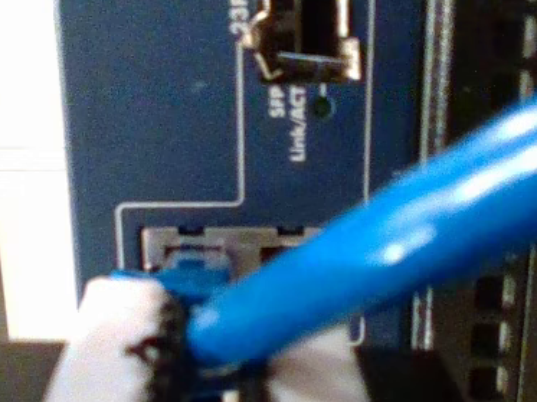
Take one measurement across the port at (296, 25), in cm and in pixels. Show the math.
True span ≈ 1.1 cm
Edge pixels: (251, 25), (350, 25)
Apparent span = 350 - 251 = 99 px
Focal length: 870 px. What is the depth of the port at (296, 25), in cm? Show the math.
Depth = focal length × true span / apparent span = 870 × 1.1 / 99 = 9.7 cm
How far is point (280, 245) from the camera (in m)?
0.111
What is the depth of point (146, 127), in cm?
10.8
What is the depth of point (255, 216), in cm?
11.0
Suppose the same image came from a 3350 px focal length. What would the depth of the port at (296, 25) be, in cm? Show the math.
Depth = focal length × true span / apparent span = 3350 × 1.1 / 99 = 37.2 cm
